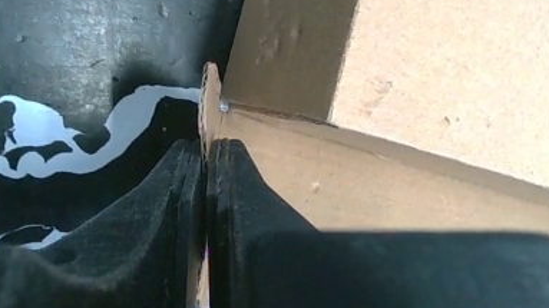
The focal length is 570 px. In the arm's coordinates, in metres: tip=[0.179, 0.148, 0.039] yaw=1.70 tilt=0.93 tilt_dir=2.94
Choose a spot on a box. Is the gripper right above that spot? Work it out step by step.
Box: at (462, 53)
Spot straight below the gripper: (171, 139)
Error right in the image ≈ 0.052 m
Error up in the image ≈ 0.026 m
Image right, in the arm's axes = (cos(yaw), sin(yaw)) = (cos(1.70), sin(1.70)) = (-0.129, 0.992)
Image up, in the arm's axes = (-sin(yaw), cos(yaw)) = (-0.992, -0.129)
Move = error right · image right + error up · image up = 0.052 · (-0.129, 0.992) + 0.026 · (-0.992, -0.129) = (-0.033, 0.048) m
New position = tip + move = (0.179, 0.148) + (-0.033, 0.048) = (0.146, 0.196) m
Length of the move = √((-0.033)² + 0.048²) = 0.058 m
Lined up (within 0.02 m)? 0.058 ≥ 0.02, so no
